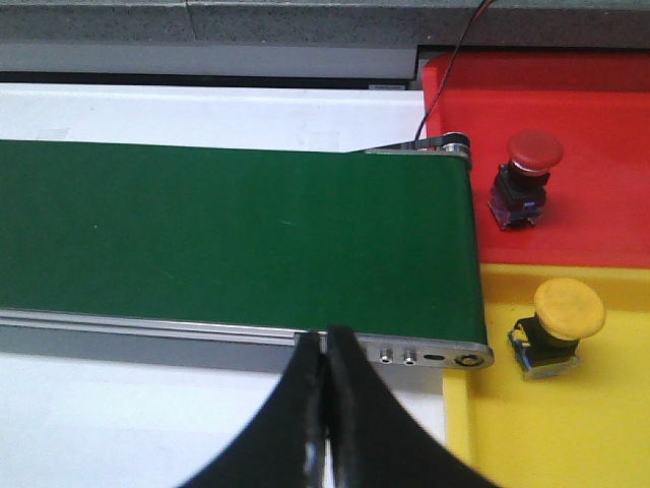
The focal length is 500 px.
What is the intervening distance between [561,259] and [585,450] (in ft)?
0.412

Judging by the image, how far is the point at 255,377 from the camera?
0.349m

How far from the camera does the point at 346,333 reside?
10.8 cm

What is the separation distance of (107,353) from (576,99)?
1.588ft

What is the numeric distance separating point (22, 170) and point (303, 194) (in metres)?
0.217

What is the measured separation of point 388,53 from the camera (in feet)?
1.660

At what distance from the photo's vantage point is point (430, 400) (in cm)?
33.4

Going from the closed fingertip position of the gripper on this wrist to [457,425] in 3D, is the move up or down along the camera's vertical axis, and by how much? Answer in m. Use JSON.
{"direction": "down", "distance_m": 0.080}

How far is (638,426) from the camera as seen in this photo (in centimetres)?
31.3

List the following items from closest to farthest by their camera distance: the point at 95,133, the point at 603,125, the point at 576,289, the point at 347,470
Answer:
the point at 347,470
the point at 576,289
the point at 603,125
the point at 95,133

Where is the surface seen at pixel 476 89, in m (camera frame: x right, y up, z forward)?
(0.159, 0.146, 0.517)

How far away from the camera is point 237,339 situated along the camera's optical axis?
30.2cm

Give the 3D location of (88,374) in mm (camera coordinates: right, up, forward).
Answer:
(-164, -100, 356)

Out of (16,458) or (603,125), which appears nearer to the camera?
(16,458)

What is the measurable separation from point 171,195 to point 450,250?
19.9cm

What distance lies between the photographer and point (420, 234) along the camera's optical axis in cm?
33.0

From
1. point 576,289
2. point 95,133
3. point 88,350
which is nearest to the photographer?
point 576,289

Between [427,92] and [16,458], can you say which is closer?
[16,458]

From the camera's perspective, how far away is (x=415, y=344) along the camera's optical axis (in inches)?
11.15

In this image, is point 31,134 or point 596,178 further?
point 31,134

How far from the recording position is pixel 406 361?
11.49 inches

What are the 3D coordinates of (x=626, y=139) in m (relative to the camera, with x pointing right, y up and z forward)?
(0.281, 0.085, 0.466)

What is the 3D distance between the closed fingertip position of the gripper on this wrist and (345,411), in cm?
3.7

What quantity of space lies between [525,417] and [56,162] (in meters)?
0.381

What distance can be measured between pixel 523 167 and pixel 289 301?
0.195 meters

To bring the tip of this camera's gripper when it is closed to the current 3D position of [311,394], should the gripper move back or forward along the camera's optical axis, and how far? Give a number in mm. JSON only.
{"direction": "back", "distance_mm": 32}

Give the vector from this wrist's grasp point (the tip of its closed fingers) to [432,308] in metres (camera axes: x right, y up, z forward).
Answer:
(0.062, -0.013, 0.180)
